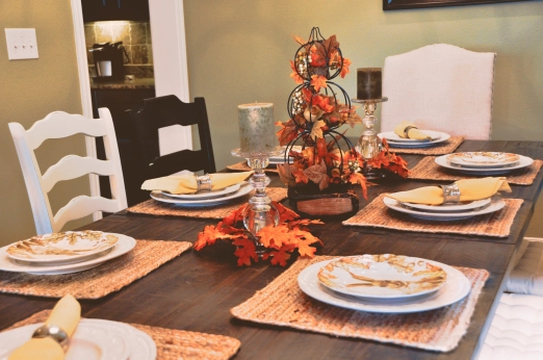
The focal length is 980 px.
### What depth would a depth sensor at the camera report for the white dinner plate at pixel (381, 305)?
Around 164 cm

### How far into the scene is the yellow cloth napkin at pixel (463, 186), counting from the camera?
Around 220 cm

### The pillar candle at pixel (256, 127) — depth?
Around 194 cm

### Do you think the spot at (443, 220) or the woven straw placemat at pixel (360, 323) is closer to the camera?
The woven straw placemat at pixel (360, 323)

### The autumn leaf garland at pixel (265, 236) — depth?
Around 195 cm

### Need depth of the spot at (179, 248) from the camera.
Around 202 cm

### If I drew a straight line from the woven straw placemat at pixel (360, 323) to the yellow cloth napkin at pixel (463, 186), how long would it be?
Around 69 cm

